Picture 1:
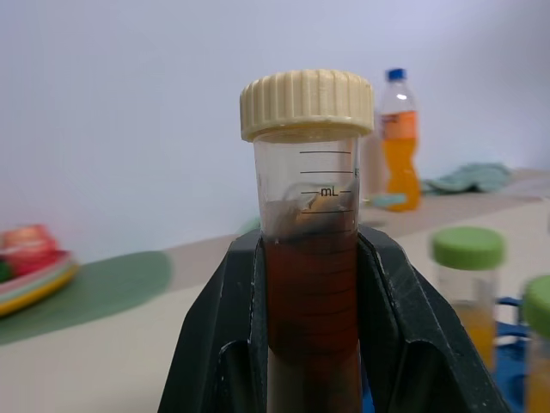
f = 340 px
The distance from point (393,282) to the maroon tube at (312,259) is 0.7 in.
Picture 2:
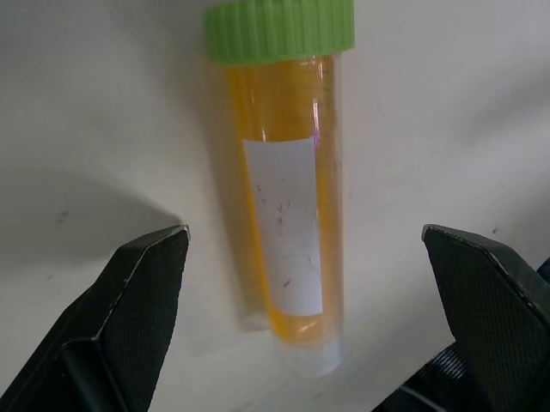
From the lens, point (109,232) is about 3.8 in away.
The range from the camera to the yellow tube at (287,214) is 3.6 in.
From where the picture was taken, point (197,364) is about 5.2 in away.
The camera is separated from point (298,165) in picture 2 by 3.4 in.
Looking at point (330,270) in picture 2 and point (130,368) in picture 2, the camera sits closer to point (130,368) in picture 2.
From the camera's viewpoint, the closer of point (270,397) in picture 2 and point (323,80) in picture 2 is point (323,80) in picture 2.
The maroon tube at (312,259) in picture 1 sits 3.1 in from the camera.
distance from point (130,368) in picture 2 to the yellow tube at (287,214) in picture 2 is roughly 2.0 in
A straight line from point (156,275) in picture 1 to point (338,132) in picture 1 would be 18.5 in long.
